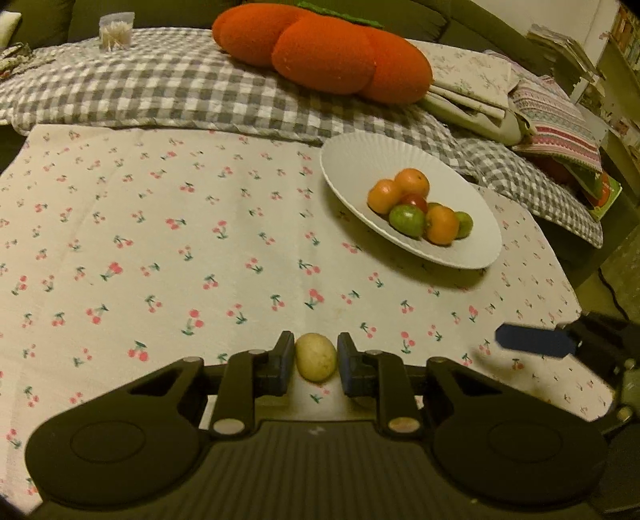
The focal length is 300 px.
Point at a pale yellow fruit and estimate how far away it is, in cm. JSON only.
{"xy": [316, 356], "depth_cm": 16.0}
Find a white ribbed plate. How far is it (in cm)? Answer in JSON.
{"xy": [351, 160], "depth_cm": 30.9}
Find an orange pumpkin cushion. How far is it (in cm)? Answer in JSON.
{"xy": [328, 48], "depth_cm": 28.0}
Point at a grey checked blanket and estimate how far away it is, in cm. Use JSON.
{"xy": [160, 88], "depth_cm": 28.1}
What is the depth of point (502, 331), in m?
0.170
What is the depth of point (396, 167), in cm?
34.3
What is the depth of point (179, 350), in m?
0.163
